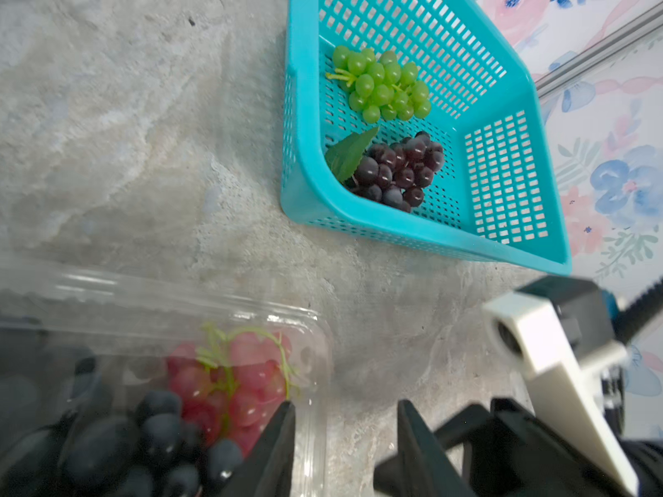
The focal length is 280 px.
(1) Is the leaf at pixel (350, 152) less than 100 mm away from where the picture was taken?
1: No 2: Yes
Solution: 1: No
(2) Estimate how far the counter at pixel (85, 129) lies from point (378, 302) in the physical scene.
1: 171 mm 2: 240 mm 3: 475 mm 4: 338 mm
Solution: 2: 240 mm
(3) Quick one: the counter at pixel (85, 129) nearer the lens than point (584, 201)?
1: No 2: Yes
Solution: 2: Yes
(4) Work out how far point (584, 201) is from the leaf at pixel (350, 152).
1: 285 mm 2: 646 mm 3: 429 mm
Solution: 2: 646 mm
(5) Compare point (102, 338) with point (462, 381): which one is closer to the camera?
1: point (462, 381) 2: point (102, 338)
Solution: 2: point (102, 338)
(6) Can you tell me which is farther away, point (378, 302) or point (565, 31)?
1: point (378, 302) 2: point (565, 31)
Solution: 2: point (565, 31)
